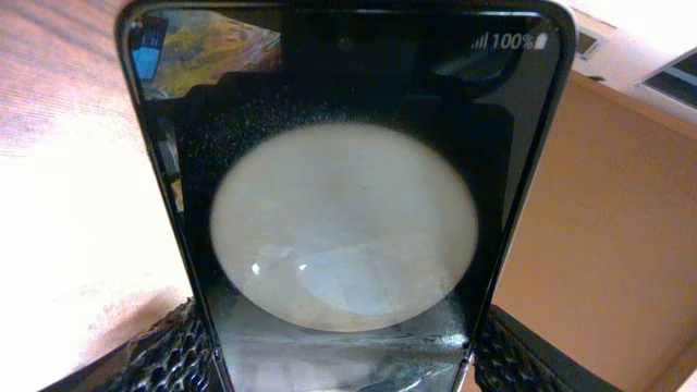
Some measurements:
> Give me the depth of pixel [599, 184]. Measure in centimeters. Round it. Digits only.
73
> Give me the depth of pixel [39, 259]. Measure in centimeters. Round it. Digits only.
23
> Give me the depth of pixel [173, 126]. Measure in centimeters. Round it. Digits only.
7
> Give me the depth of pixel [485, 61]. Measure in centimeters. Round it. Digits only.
6
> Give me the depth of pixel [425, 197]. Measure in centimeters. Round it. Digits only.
7
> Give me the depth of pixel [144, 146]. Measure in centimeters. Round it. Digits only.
25
